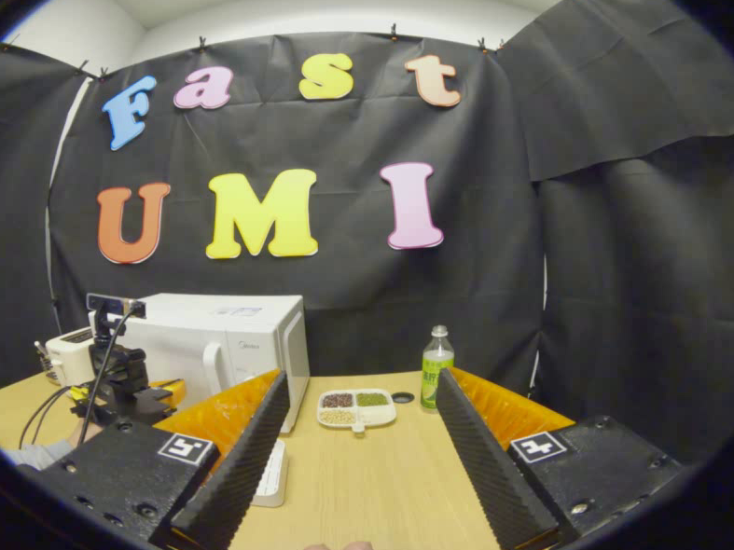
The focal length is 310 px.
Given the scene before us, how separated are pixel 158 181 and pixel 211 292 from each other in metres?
0.47

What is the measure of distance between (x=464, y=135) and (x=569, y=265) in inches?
22.45

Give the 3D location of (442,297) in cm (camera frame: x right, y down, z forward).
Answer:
(22.7, 7.9, 87.6)

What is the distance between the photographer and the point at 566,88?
1.932ft

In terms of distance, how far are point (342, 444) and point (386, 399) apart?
0.614 feet

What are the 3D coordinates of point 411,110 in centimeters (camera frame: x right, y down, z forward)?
(15.7, -61.6, 84.5)

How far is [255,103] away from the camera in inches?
31.62

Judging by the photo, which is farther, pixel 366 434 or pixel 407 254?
pixel 407 254

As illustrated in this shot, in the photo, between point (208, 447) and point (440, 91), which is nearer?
point (208, 447)

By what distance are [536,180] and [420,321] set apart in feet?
2.15

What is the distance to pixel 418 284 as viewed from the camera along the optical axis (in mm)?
871

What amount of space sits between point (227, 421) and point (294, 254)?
0.79m

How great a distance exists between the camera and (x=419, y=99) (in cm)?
84.5

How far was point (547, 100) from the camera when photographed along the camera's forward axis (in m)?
0.69

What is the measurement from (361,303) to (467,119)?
2.532 ft

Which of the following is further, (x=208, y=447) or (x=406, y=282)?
(x=406, y=282)

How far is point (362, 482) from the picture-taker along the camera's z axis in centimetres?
34.0

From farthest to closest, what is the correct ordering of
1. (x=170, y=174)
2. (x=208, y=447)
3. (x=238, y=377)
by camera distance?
(x=170, y=174)
(x=238, y=377)
(x=208, y=447)

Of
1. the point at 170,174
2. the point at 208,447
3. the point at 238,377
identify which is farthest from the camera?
the point at 170,174

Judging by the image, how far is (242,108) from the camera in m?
0.80

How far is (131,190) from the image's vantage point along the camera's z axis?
73.8 cm

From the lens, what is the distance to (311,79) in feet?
2.67

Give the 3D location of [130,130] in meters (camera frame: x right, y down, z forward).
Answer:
(-0.846, -0.572, 0.687)
